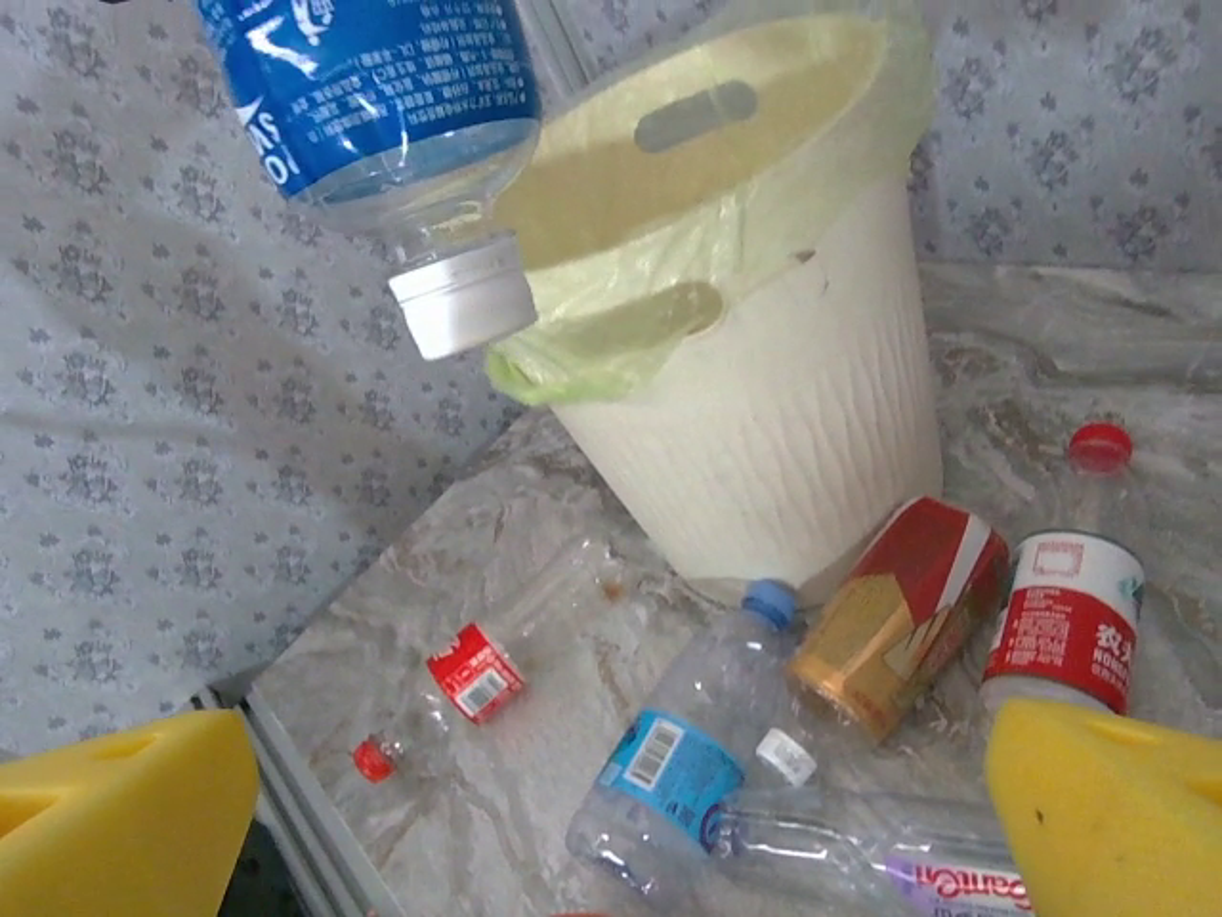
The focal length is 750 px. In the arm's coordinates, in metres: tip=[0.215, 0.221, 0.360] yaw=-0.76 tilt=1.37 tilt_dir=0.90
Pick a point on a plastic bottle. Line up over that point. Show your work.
Plastic bottle: at (638, 826)
Going straight down, the gripper lands: below the picture
Gap right in the picture ≈ -0.115 m
Gap up in the picture ≈ 0.132 m
Picture right, in the arm's axes = (cos(yaw), sin(yaw)) = (cos(-0.76), sin(-0.76)) = (0.725, -0.689)
Picture up, in the arm's axes = (-sin(yaw), cos(yaw)) = (0.689, 0.725)
Move = gap right * picture right + gap up * picture up = -0.115 * (0.725, -0.689) + 0.132 * (0.689, 0.725) = (0.008, 0.175) m
Target = tip + move = (0.215, 0.221) + (0.008, 0.175) = (0.223, 0.396) m
Length of the move = sqrt(0.008^2 + 0.175^2) = 0.175 m
Lined up before moving (within 0.02 m)? 0.175 >= 0.02, so no
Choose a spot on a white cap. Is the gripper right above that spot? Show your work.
White cap: at (464, 300)
Going straight down, the gripper lands: below the picture
Gap right in the picture ≈ -0.026 m
Gap up in the picture ≈ 0.101 m
Picture right, in the arm's axes = (cos(yaw), sin(yaw)) = (cos(-0.76), sin(-0.76)) = (0.725, -0.689)
Picture up, in the arm's axes = (-sin(yaw), cos(yaw)) = (0.689, 0.725)
Move = gap right * picture right + gap up * picture up = -0.026 * (0.725, -0.689) + 0.101 * (0.689, 0.725) = (0.051, 0.091) m
Target = tip + move = (0.215, 0.221) + (0.051, 0.091) = (0.266, 0.312) m
Length of the move = sqrt(0.051^2 + 0.091^2) = 0.104 m
Lined up (within 0.02 m)? 0.104 >= 0.02, so no
